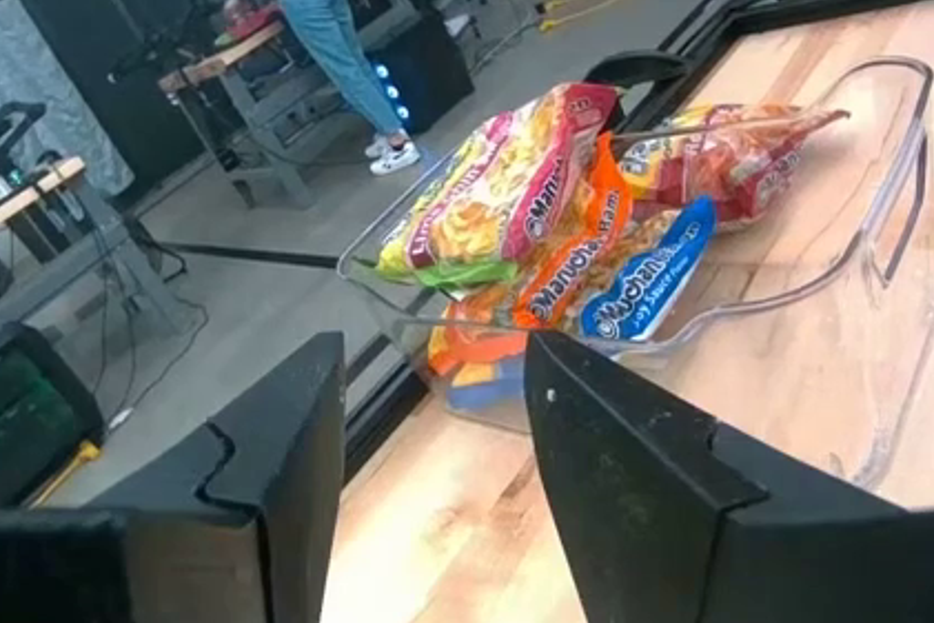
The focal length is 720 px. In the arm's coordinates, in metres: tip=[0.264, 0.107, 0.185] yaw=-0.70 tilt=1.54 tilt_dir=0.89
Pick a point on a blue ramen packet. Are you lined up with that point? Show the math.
Blue ramen packet: pixel (624, 315)
Where the gripper would land, going straight down: below the image
Offset right in the image ~ 0.050 m
Offset up in the image ~ 0.212 m
Image right, in the arm's axes = (cos(yaw), sin(yaw)) = (cos(-0.70), sin(-0.70)) = (0.765, -0.644)
Image up, in the arm's axes = (-sin(yaw), cos(yaw)) = (0.644, 0.765)
Move = offset right * image right + offset up * image up = 0.050 * (0.765, -0.644) + 0.212 * (0.644, 0.765) = (0.175, 0.130) m
New position = tip + move = (0.264, 0.107) + (0.175, 0.130) = (0.439, 0.237) m
Distance to move = sqrt(0.175**2 + 0.130**2) = 0.218 m
Lined up (within 0.02 m)? 0.218 >= 0.02, so no
